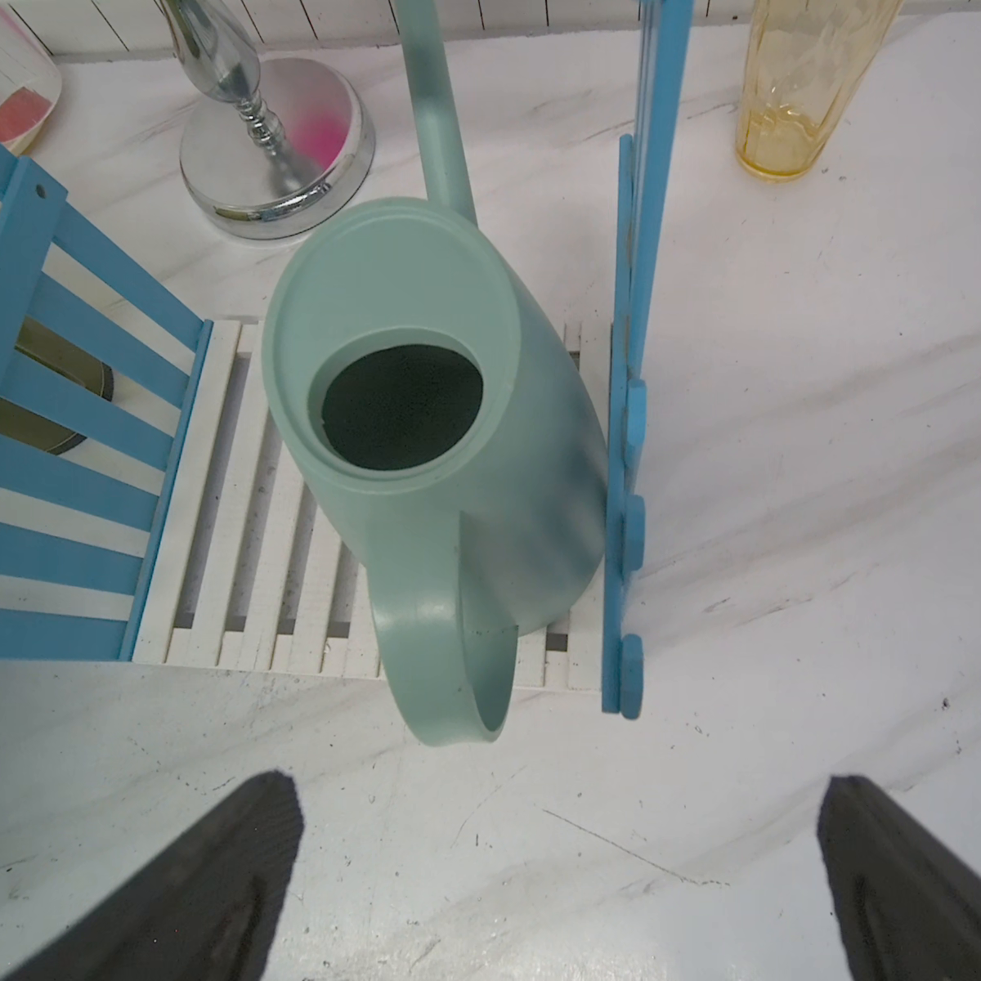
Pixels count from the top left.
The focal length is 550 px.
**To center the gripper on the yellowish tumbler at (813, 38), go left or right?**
right

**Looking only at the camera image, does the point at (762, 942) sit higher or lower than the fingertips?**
lower

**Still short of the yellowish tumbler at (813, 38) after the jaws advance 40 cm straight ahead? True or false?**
false

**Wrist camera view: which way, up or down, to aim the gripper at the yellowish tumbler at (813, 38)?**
up

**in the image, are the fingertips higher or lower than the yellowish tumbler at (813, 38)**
lower

